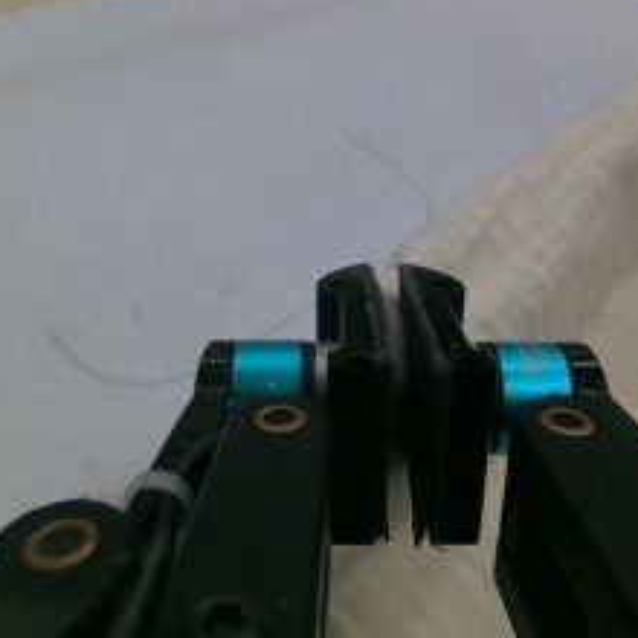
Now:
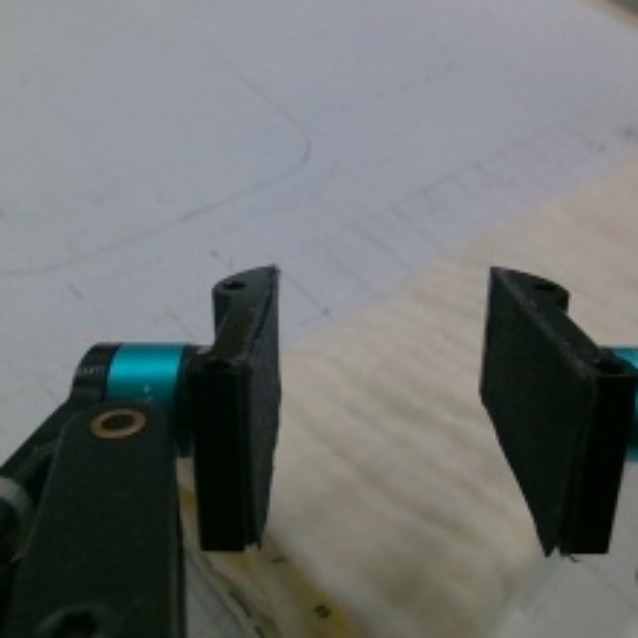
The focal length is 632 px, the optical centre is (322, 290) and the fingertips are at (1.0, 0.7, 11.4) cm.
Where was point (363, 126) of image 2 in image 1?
[477, 175]
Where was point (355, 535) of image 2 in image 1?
out of view
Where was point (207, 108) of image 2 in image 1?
[317, 172]
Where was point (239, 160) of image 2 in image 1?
[359, 229]
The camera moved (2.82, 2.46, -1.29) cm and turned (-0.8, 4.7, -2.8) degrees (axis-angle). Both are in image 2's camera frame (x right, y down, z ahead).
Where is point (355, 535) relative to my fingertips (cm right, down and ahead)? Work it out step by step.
Same point in image 1: out of view, so can't triangulate
Estimated depth ≈ 12.8 cm
Right of the camera = (x - centre x) · depth / focal length = (355 - 322) · 12.8 / 632 = 0.7 cm
Down from the camera = (y - centre y) · depth / focal length = (535 - 290) · 12.8 / 632 = 5.0 cm
Offset = (right, down, depth) - fingertips = (0.7, 5.0, 12.8) - (1.0, 0.7, 11.4) = (-0.3, 4.3, 1.4) cm
Between the fingers? no
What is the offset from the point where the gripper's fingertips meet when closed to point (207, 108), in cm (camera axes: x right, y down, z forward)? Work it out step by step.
Same point in image 1: (317, 172)
Lens distortion: small
Corrected for the turn = (317, 172) rotated by (0.8, -4.7, 2.8) degrees = (271, 161)
Shift in x = 271 - 207 = 64 px
Pixels from centre = 271 - 322 = -51 px
Depth = (focal length · move right - pixels from centre · move ahead) / shift = (632 · 2.82 - (-51) · (-1.29)) / 64 = (1782.24 - 65.79) / 64 = 1716.45 / 64 = 26.8 cm
Right of the camera = (x - centre x) · depth / focal length = (207 - 322) · 26.8 / 632 = -4.9 cm
Down from the camera = (y - centre y) · depth / focal length = (108 - 290) · 26.8 / 632 = -7.7 cm
Offset = (right, down, depth) - fingertips = (-4.9, -7.7, 26.8) - (1.0, 0.7, 11.4) = (-5.9, -8.4, 15.4) cm
Between the fingers? no
